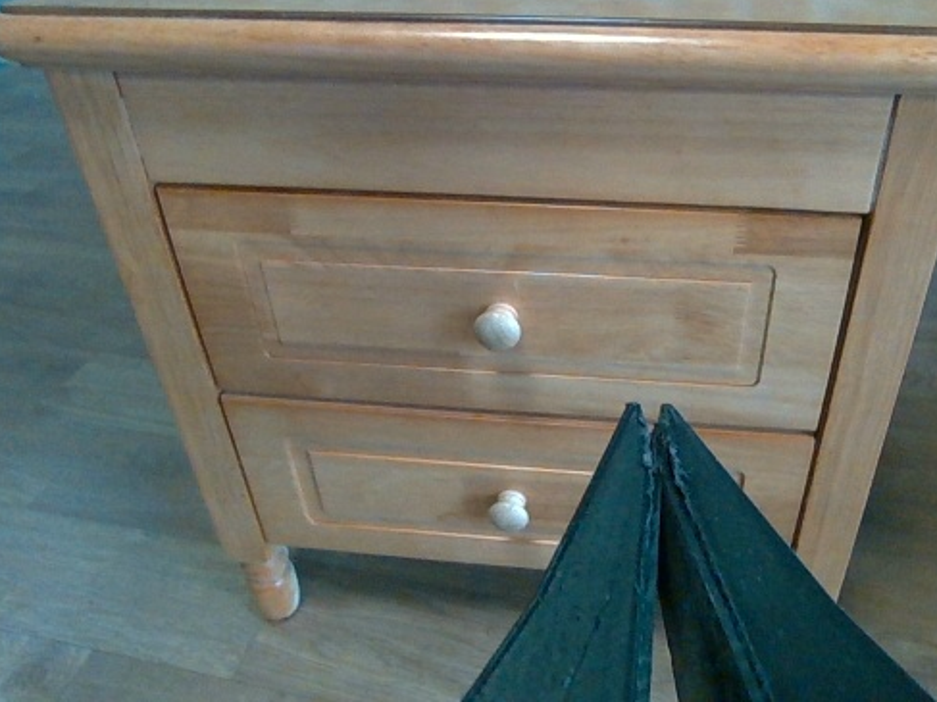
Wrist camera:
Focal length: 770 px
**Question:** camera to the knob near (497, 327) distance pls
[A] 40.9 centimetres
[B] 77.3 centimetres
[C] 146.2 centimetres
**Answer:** A

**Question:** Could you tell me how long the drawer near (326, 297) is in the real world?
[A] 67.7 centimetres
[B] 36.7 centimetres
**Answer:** B

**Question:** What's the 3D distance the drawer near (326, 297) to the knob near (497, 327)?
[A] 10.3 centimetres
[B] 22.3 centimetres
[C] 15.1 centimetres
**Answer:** A

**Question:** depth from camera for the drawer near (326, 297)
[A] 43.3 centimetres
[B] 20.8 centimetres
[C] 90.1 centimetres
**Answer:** A

